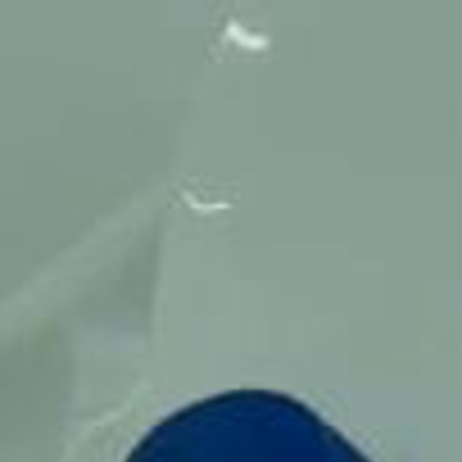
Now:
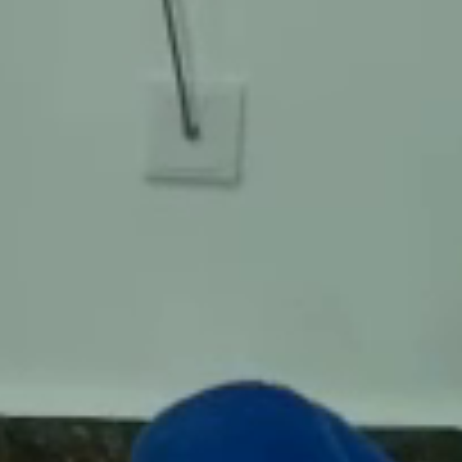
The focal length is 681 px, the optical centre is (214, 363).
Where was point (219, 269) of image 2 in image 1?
out of view
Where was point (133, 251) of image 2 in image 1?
out of view
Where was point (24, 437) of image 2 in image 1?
out of view
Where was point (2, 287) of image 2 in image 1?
out of view
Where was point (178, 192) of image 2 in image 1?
out of view
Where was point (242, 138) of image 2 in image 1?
out of view
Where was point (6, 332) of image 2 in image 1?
out of view
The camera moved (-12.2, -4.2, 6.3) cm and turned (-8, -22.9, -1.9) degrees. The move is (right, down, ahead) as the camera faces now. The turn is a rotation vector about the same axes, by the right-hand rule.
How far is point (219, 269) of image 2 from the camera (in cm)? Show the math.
Match in image 1: out of view, so can't triangulate
Estimated depth: about 67.3 cm
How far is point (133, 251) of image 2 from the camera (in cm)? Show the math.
Match in image 1: out of view, so can't triangulate
Estimated depth: about 66.4 cm
